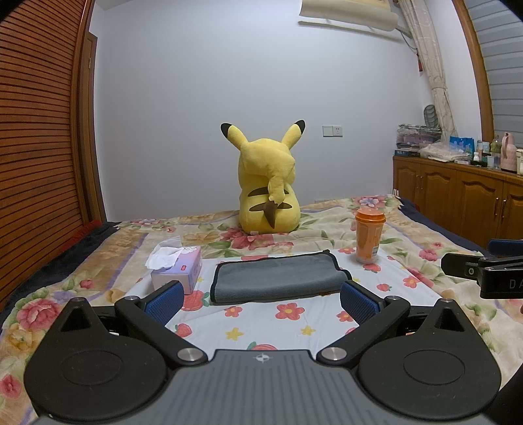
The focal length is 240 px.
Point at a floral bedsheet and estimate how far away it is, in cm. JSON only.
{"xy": [111, 270], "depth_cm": 60.8}
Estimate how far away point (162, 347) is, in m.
0.06
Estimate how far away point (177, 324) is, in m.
0.40
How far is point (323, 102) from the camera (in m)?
1.73
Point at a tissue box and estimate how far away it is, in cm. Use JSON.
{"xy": [186, 269], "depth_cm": 50.2}
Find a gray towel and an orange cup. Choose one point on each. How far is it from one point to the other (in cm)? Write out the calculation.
Gray towel: at (307, 275), depth ≈ 54.1 cm
Orange cup: at (369, 220), depth ≈ 55.8 cm
Difference across the image ≈ 20.2 cm
Depth difference = 55.8 - 54.1 = 1.7 cm
Straight-line distance = √(difference across the image² + depth difference²) = √(20.2² + 1.7²) = 20.3 cm
